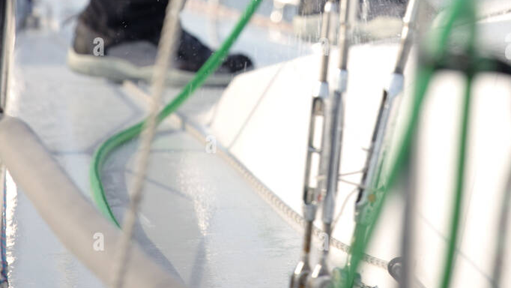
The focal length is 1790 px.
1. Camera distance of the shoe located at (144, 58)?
3050 millimetres
